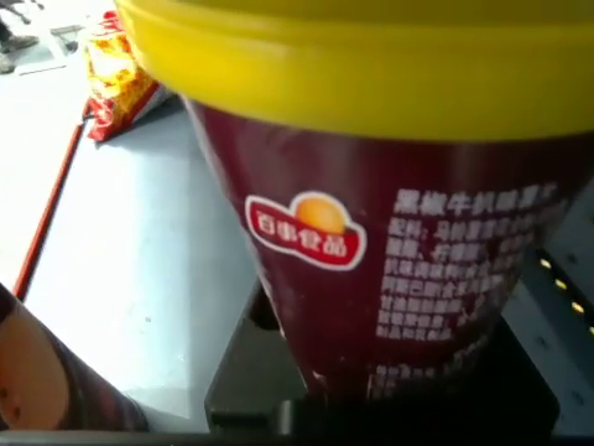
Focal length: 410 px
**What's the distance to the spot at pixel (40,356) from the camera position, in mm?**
Estimated at 159 mm.

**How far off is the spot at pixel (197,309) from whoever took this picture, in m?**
The spot at pixel (197,309) sits about 0.259 m away.

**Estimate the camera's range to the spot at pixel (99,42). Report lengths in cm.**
39.4 cm.

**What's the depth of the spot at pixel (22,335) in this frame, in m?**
It's 0.155 m away.

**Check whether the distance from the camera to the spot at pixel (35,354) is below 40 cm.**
yep

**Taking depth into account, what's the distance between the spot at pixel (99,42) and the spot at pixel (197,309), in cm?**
Best guess: 29.0 cm.

